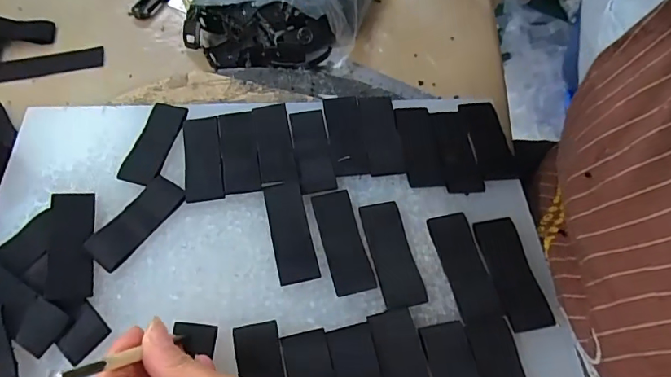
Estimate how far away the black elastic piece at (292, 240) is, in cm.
30.1
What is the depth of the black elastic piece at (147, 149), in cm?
33.7
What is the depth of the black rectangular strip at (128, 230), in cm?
30.3
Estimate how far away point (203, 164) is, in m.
0.329
